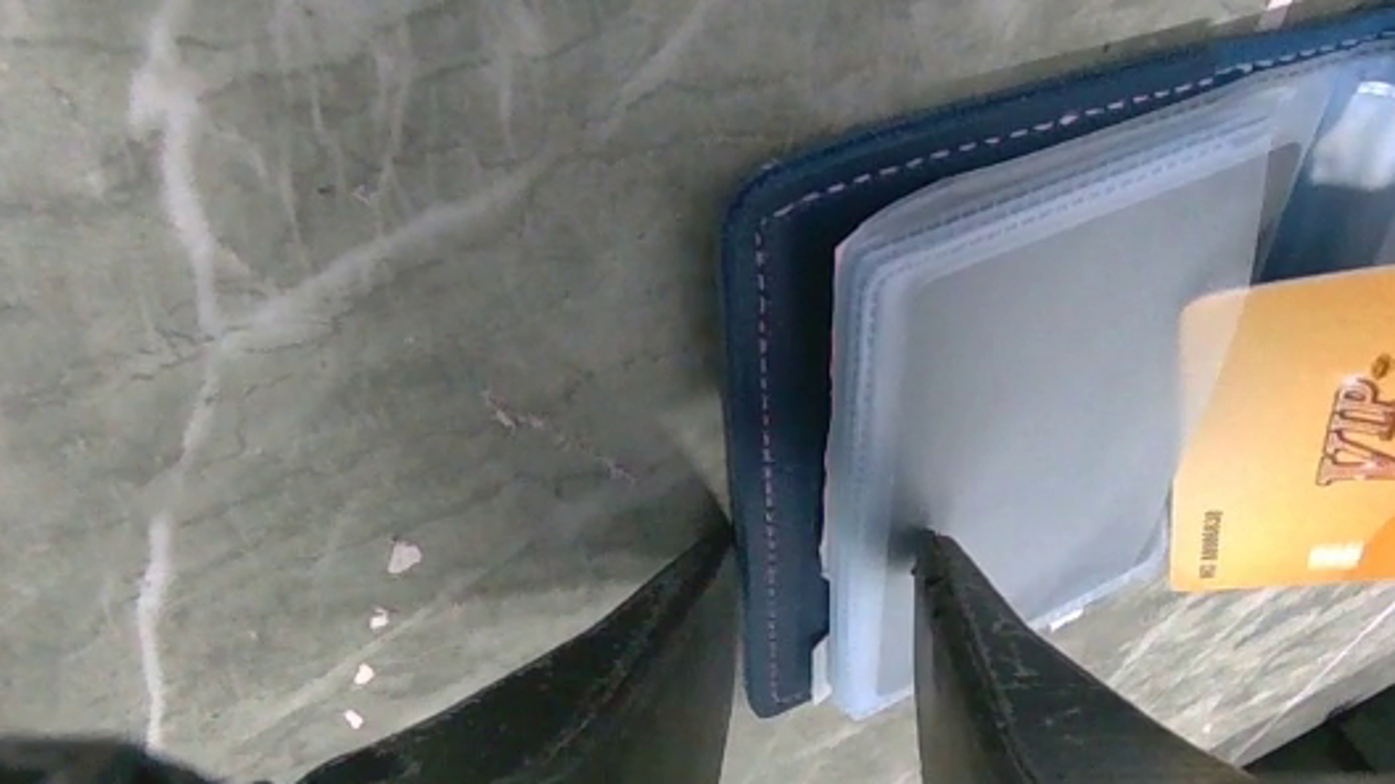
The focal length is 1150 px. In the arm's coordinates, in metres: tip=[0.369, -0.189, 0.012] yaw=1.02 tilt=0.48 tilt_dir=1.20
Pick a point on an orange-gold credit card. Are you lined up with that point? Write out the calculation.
Orange-gold credit card: pixel (1359, 426)
Spot straight below the gripper: (816, 552)
Offset right in the image ~ 0.078 m
Offset up in the image ~ 0.002 m
Image right, in the arm's axes = (cos(yaw), sin(yaw)) = (cos(1.02), sin(1.02)) = (0.523, 0.852)
Image up, in the arm's axes = (-sin(yaw), cos(yaw)) = (-0.852, 0.523)
Move = offset right * image right + offset up * image up = 0.078 * (0.523, 0.852) + 0.002 * (-0.852, 0.523) = (0.039, 0.068) m
New position = tip + move = (0.369, -0.189) + (0.039, 0.068) = (0.408, -0.121) m
Length of the move = sqrt(0.039**2 + 0.068**2) = 0.078 m
Lined up (within 0.02 m)? 0.078 >= 0.02, so no
